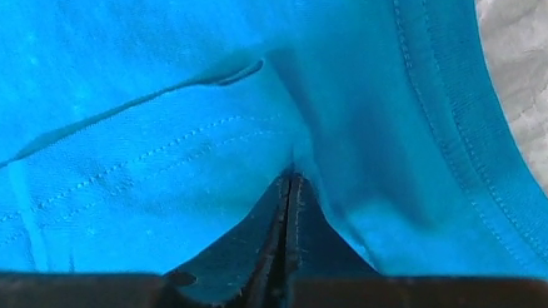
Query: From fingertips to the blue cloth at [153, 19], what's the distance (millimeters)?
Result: 62 mm.
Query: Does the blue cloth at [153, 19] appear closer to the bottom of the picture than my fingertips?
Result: No.
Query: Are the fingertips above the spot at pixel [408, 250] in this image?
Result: Yes.
